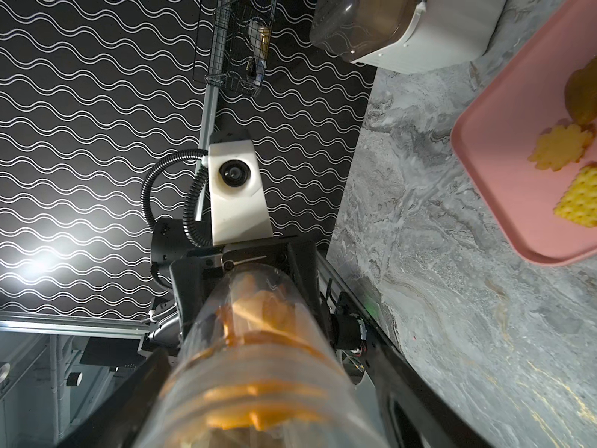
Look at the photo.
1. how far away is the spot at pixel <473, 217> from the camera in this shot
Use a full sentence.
The camera sees the spot at pixel <473, 217> at a depth of 14.2 inches.
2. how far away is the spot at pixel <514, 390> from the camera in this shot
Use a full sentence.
The camera sees the spot at pixel <514, 390> at a depth of 11.6 inches.
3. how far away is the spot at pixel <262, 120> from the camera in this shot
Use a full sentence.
The camera sees the spot at pixel <262, 120> at a depth of 26.2 inches.
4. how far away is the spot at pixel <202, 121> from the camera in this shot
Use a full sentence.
The camera sees the spot at pixel <202, 121> at a depth of 23.6 inches.
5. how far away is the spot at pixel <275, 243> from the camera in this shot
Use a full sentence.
The camera sees the spot at pixel <275, 243> at a depth of 7.5 inches.
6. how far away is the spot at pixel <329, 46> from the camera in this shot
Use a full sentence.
The camera sees the spot at pixel <329, 46> at a depth of 16.9 inches.
